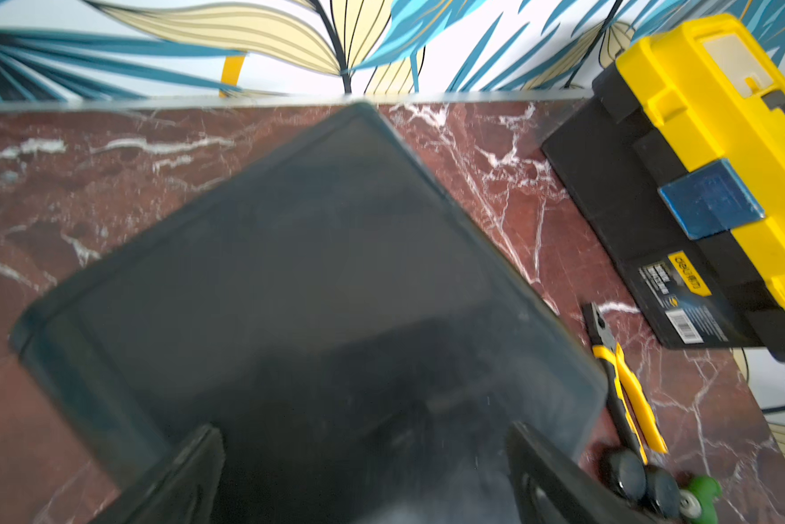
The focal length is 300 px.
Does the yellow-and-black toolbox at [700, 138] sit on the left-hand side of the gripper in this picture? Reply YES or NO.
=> NO
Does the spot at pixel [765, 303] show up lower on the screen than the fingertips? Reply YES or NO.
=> NO
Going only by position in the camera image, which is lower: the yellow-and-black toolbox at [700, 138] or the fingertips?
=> the fingertips
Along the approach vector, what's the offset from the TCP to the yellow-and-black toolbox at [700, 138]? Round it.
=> 27 cm
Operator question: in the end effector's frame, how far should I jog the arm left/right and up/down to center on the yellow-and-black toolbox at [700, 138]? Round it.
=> 35 cm right, then 6 cm up
